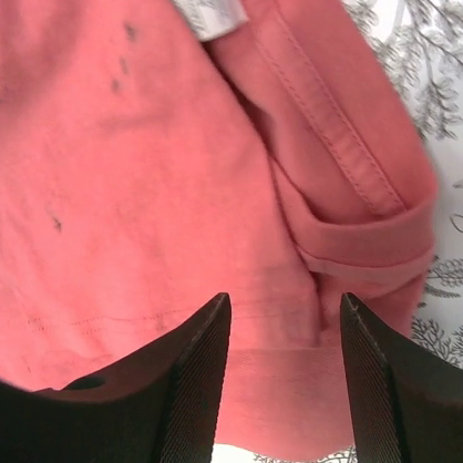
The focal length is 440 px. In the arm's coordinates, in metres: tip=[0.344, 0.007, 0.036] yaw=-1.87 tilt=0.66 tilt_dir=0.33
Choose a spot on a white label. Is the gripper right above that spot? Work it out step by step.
White label: at (207, 2)
Spot straight below the gripper: (297, 289)
Gap right in the picture ~ -0.028 m
Gap up in the picture ~ 0.094 m
Picture right, in the arm's axes = (cos(yaw), sin(yaw)) = (cos(-1.87), sin(-1.87)) = (-0.295, -0.956)
Picture up, in the arm's axes = (-sin(yaw), cos(yaw)) = (0.956, -0.295)
Move = gap right * picture right + gap up * picture up = -0.028 * (-0.295, -0.956) + 0.094 * (0.956, -0.295) = (0.098, -0.001) m
Target = tip + move = (0.344, 0.007) + (0.098, -0.001) = (0.442, 0.006) m
Length of the move = sqrt(0.098**2 + (-0.001)**2) = 0.098 m
Lined up (within 0.02 m)? 0.098 >= 0.02, so no
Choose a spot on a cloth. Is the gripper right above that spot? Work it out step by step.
Cloth: at (131, 170)
Spot straight below the gripper: (297, 289)
Gap right in the picture ~ -0.075 m
Gap up in the picture ~ 0.037 m
Picture right, in the arm's axes = (cos(yaw), sin(yaw)) = (cos(-1.87), sin(-1.87)) = (-0.295, -0.956)
Picture up, in the arm's axes = (-sin(yaw), cos(yaw)) = (0.956, -0.295)
Move = gap right * picture right + gap up * picture up = -0.075 * (-0.295, -0.956) + 0.037 * (0.956, -0.295) = (0.057, 0.061) m
Target = tip + move = (0.344, 0.007) + (0.057, 0.061) = (0.401, 0.068) m
Length of the move = sqrt(0.057**2 + 0.061**2) = 0.083 m
Lined up (within 0.02 m)? 0.083 >= 0.02, so no
